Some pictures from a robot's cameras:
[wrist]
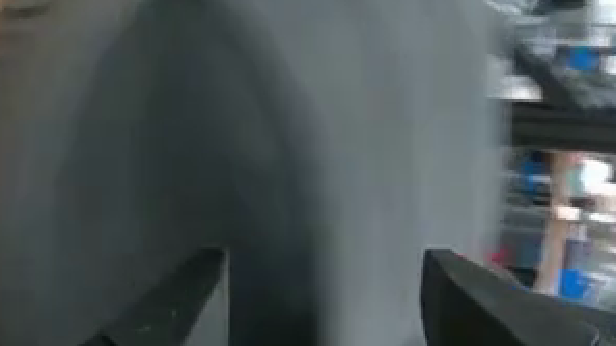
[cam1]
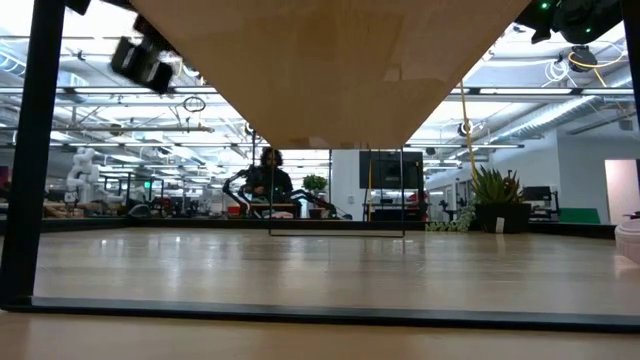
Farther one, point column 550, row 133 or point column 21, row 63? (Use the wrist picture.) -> Point column 550, row 133
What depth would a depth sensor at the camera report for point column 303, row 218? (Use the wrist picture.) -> About 10.7 centimetres
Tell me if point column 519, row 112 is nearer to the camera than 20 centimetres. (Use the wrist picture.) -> No
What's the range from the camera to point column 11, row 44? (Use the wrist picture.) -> About 8.7 centimetres
